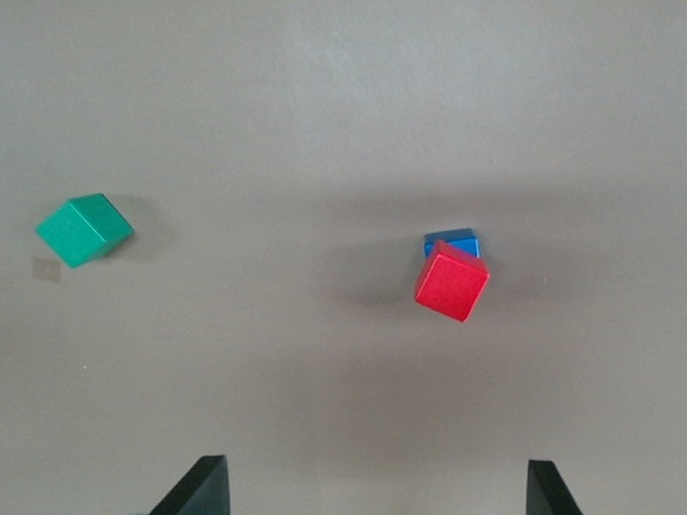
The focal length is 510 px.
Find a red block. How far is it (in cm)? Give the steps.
Pixel: (455, 276)
Endpoints: (437, 310), (465, 252)
Size in the image = sqrt((465 - 437)**2 + (310 - 252)**2) = 64 px
Physical size ~ 5.5 cm
Distance from the camera = focal length * physical size / size in the image = 510 * 5.5 / 64 = 43.8 cm
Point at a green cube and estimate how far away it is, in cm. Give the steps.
Pixel: (87, 229)
Endpoints: (56, 253), (113, 206)
Size in the image = sqrt((113 - 56)**2 + (253 - 206)**2) = 74 px
Physical size ~ 6.8 cm
Distance from the camera = focal length * physical size / size in the image = 510 * 6.8 / 74 = 46.9 cm
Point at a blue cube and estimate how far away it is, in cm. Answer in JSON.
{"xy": [463, 239], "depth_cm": 47.5}
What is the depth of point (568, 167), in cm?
49.4
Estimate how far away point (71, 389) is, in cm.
57.9
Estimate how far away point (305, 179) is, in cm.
50.2
